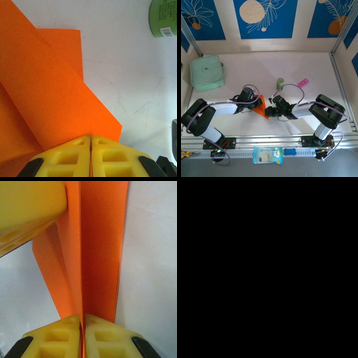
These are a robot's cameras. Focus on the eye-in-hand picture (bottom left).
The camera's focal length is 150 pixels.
does the spot at (121, 250) sit further than 0.063 m away from the lens
A: Yes
B: No
A
Seen from the camera, which is farther off, the paper @ (100, 254) or the spot at (60, 274)?
A: the spot at (60, 274)
B: the paper @ (100, 254)
A
how about the spot at (85, 335), is it farther than 0.03 m from the camera
A: Yes
B: No
A
The spot at (120, 299) vs the spot at (58, 187): how much deeper into the scene is the first?
A: 0.02 m
B: 0.01 m
A
Taking 0.03 m as the threshold, is the spot at (172, 193) beyond it from the camera?
A: Yes
B: No
A
Estimate the distance from the camera to the spot at (172, 287).
A: 0.04 m
B: 0.07 m
C: 0.02 m
B
How far does the paper @ (100, 254) sit from the spot at (58, 187)?
A: 0.02 m
B: 0.04 m
C: 0.01 m
B
